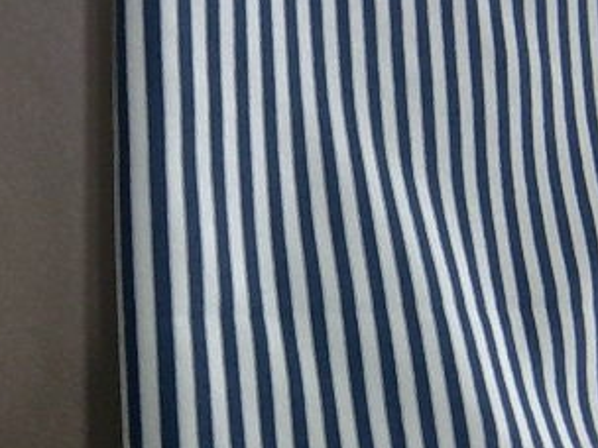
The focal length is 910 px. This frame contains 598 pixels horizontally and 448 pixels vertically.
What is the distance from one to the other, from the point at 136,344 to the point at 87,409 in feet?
0.048

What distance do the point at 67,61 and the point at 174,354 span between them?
0.056 metres

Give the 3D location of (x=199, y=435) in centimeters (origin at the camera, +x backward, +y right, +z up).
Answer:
(-16.5, -1.8, -3.9)

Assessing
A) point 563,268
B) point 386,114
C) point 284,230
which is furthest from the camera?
point 563,268

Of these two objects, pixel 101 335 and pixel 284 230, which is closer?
pixel 101 335

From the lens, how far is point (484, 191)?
8.75 inches

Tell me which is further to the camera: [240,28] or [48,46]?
[240,28]

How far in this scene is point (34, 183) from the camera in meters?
0.156

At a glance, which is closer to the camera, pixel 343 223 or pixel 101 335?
pixel 101 335

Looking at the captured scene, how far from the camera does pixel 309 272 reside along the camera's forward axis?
0.186 metres

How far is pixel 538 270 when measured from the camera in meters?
0.228

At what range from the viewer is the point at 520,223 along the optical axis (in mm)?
227

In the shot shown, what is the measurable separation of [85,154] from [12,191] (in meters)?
0.015

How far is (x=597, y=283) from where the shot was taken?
0.782ft

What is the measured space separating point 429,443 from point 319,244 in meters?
0.048

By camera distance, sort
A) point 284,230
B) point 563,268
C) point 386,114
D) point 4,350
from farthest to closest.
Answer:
1. point 563,268
2. point 386,114
3. point 284,230
4. point 4,350

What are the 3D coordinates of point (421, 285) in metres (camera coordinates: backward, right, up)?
(-0.199, 0.026, -0.013)

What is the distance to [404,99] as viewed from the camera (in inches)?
8.33

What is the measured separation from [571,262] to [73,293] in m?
0.131

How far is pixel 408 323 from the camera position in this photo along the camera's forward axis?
19.5cm

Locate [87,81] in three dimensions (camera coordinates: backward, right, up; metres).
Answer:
(-0.163, -0.038, 0.026)

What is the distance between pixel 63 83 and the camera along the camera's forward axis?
161 millimetres

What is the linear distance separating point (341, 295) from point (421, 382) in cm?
2.6
